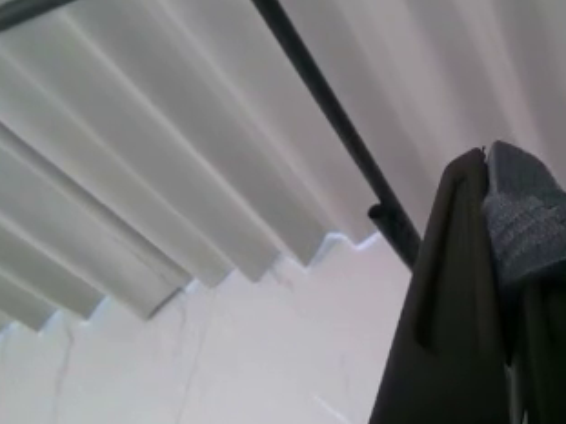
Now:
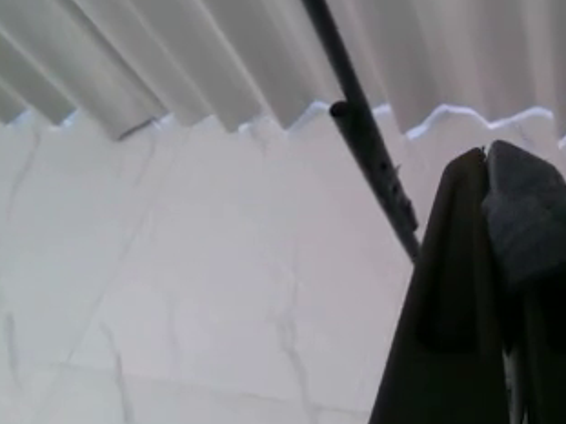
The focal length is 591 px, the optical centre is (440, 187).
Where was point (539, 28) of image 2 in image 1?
[517, 111]
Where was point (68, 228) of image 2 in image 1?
[116, 415]
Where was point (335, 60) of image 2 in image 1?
[365, 169]
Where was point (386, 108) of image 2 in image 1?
hidden
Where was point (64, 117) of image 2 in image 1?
[93, 309]
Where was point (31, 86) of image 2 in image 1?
[59, 287]
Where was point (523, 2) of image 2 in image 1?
[496, 93]
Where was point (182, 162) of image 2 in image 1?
[216, 322]
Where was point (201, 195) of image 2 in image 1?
[240, 348]
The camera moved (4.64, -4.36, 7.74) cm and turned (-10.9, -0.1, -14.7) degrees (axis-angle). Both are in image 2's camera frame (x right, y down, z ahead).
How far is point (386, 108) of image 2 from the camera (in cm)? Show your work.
Same point in image 1: hidden, so can't triangulate
Depth: about 163.7 cm
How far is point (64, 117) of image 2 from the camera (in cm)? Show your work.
Same point in image 1: (93, 309)
Lens distortion: small
Corrected for the turn = (93, 309) rotated by (10.9, 0.1, 14.7) degrees = (92, 105)
Disparity in x = 92 - 64 = 28 px
Pixels from centre = 92 - 440 = -348 px
Depth = (focal length * move right - pixels from centre * move ahead) / disparity = (591 * 4.64 - (-348) * 7.74) / 28 = (2742.24 - (-2693.52)) / 28 = 5435.76 / 28 = 194.1 cm
